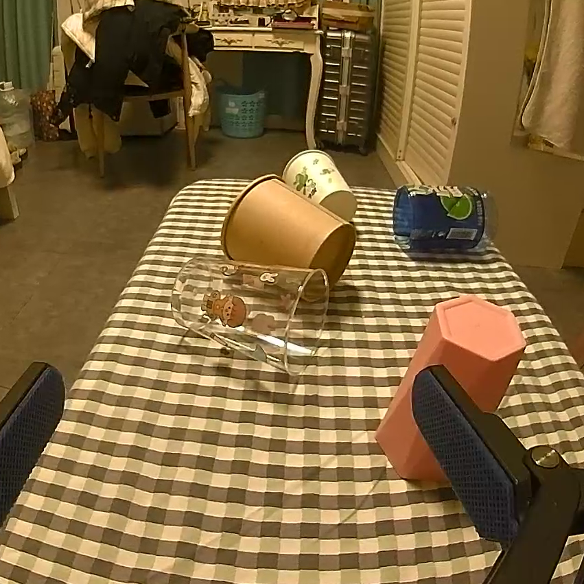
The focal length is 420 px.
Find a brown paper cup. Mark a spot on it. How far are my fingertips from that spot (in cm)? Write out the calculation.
Where the fingertips would meet: at (237, 357), depth ≈ 13.1 cm
Brown paper cup: at (287, 235), depth ≈ 33.5 cm
Forward = object depth − fingertip depth = 33.5 − 13.1 = 20.4 cm
Right of the fingertips ≈ 4.0 cm
Down from the fingertips ≈ -4.4 cm
Distance = √(forward² + right² + down²) = √(20.4² + 4.0² + (-4.4)²) = 21.2 cm
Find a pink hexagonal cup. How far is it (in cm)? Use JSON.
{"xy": [469, 348], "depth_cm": 17.0}
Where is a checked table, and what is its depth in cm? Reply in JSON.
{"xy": [239, 463], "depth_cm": 22.2}
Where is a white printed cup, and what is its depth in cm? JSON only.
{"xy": [318, 182], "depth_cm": 46.5}
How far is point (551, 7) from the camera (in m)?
0.88
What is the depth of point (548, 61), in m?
0.97
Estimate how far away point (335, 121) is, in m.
2.33
